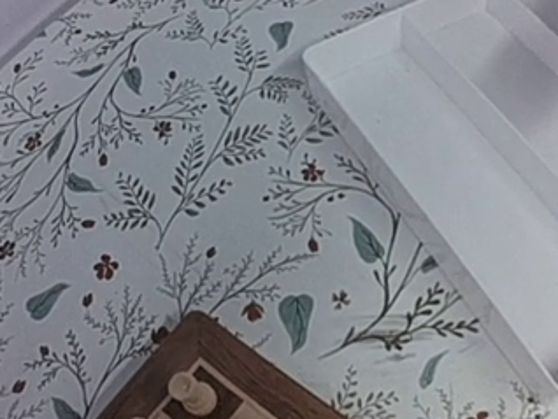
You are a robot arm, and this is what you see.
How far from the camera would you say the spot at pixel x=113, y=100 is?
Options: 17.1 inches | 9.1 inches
17.1 inches
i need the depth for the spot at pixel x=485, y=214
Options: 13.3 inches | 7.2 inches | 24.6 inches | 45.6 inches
13.3 inches
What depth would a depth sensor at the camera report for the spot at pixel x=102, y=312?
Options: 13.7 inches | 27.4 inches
13.7 inches
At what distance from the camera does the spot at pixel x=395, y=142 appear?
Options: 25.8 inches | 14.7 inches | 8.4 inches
14.7 inches
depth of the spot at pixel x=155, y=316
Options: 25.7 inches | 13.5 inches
13.5 inches
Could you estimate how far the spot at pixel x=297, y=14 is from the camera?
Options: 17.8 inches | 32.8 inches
17.8 inches
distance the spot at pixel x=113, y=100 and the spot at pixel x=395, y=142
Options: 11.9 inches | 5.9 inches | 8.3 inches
8.3 inches
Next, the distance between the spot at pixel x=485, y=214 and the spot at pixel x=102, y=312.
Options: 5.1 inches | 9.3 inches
9.3 inches
